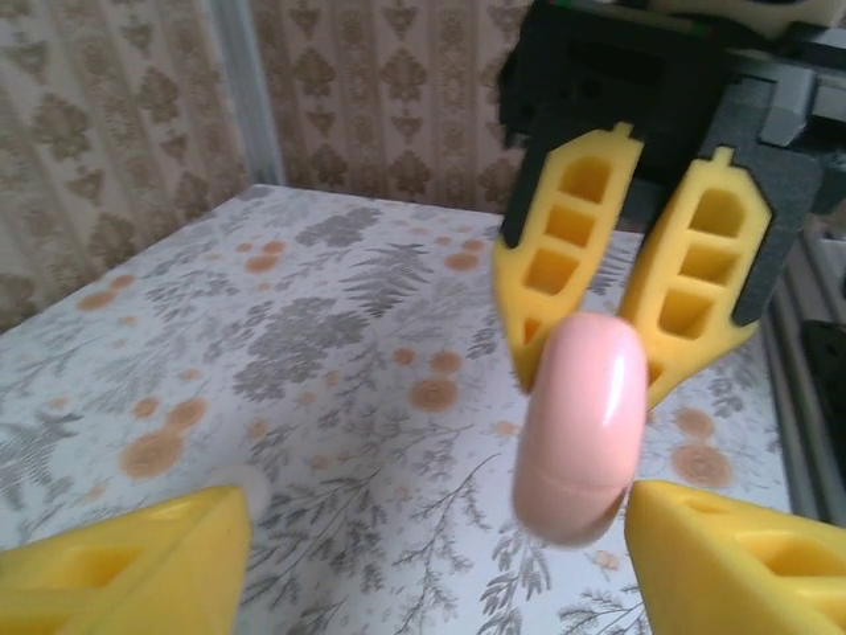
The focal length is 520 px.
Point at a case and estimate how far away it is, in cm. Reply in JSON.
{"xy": [580, 423], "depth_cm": 9.0}
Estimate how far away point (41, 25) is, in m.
0.521
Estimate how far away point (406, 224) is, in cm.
68.5
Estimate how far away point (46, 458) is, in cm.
38.9
